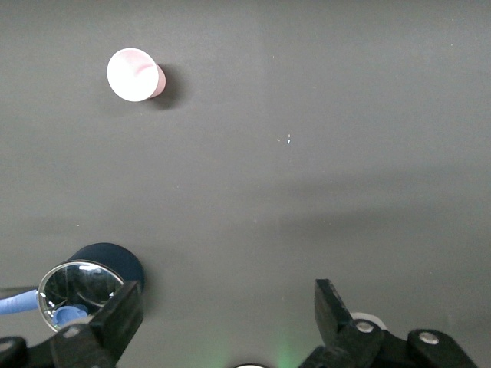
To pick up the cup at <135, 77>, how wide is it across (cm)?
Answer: 8.1 centimetres
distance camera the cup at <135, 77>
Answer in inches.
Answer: 18.4 inches
